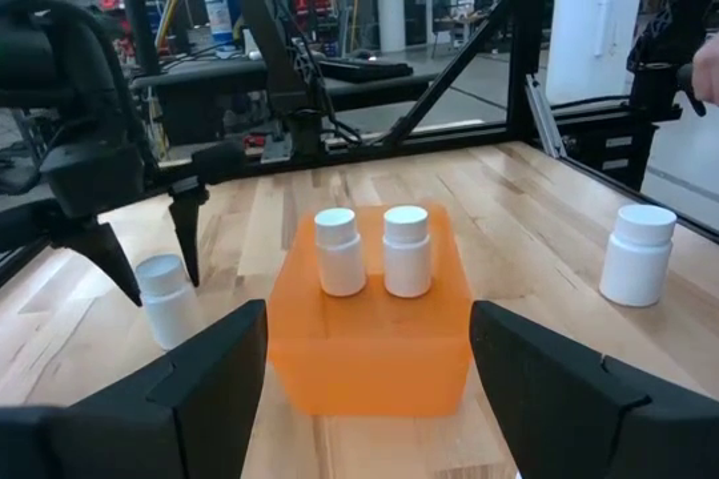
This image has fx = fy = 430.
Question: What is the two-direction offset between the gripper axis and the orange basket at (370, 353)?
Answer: right by 1.2 centimeters, down by 8.5 centimeters

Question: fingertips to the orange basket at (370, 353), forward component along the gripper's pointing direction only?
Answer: 11.0 centimeters

